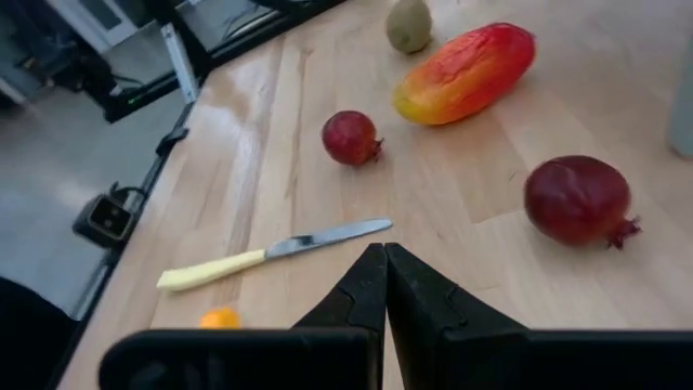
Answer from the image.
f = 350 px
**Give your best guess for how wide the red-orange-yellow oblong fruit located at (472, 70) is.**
6.1 centimetres

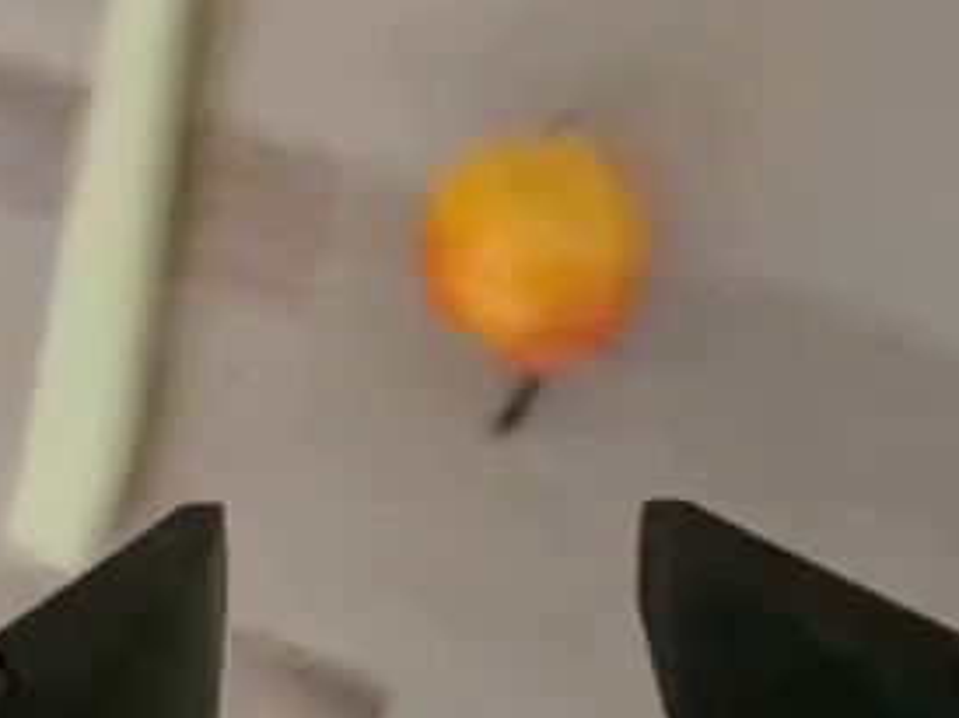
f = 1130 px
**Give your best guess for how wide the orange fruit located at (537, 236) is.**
2.9 centimetres

